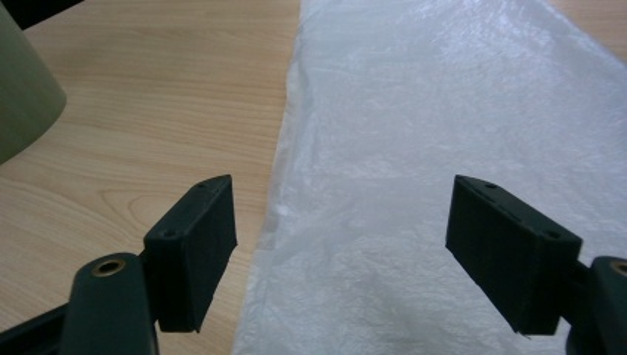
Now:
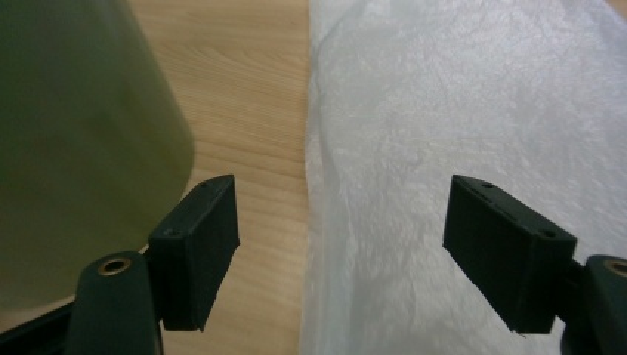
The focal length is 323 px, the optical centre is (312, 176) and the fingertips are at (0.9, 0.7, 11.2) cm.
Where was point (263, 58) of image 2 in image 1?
[263, 34]
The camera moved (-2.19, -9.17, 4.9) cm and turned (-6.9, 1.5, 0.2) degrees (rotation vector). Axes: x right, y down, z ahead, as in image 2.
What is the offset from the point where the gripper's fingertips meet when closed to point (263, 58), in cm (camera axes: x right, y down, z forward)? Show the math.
Same point in image 1: (263, 34)
Lens distortion: small
With the camera's turn undone = (263, 34) rotated by (6.9, -1.5, -0.2) degrees = (250, -16)
Shift in y = -16 - 58 = -74 px
Pixels from centre = -16 - 176 = -192 px
Depth = (focal length × move down - pixels from centre × move ahead) / shift = (323 × (-9.17) - (-192) × 4.9) / (-74) = (-2961.91 - (-940.8)) / (-74) = -2021.11 / (-74) = 27.3 cm
Right of the camera = (x - centre x) × depth / focal length = (263 - 312) × 27.3 / 323 = -4.1 cm
Down from the camera = (y - centre y) × depth / focal length = (58 - 176) × 27.3 / 323 = -10.0 cm
From the fingertips = (right, down, depth) - fingertips = (-4.1, -10.0, 27.3) - (0.9, 0.7, 11.2) = (-5.0, -10.7, 16.1) cm
Would closing now pinch that exact spot? no
